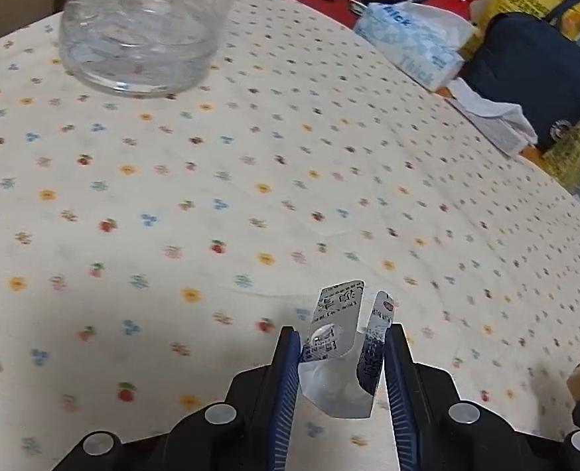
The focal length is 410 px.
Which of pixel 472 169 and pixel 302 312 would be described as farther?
pixel 472 169

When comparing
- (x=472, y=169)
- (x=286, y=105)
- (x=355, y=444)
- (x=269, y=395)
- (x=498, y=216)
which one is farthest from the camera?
(x=472, y=169)

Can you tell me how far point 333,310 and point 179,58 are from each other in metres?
0.20

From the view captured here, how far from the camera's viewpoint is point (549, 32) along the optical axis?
19.29 inches

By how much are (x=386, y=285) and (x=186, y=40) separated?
0.657 ft

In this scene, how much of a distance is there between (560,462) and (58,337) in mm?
167

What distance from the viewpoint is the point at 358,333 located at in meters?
0.12

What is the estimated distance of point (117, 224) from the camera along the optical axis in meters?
0.18

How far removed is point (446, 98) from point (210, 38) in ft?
1.14

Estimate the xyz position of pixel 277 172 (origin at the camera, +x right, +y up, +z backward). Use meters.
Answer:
(-0.008, 0.039, -0.254)

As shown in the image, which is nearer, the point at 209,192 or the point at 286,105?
the point at 209,192

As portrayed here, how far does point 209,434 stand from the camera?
72mm

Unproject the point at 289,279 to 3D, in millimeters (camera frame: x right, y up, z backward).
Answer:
(0, -23, -209)

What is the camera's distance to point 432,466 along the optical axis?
64 mm

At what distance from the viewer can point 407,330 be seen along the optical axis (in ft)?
0.72

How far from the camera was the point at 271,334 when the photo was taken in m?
0.18

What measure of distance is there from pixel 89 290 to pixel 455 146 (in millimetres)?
386

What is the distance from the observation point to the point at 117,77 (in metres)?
0.23

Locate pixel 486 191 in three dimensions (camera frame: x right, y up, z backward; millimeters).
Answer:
(200, 46, -381)

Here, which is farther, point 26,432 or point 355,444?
point 355,444

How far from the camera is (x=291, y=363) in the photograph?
0.345 feet

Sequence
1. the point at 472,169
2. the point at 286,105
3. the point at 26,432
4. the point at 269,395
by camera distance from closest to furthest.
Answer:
1. the point at 269,395
2. the point at 26,432
3. the point at 286,105
4. the point at 472,169

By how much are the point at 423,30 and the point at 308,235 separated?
375 millimetres
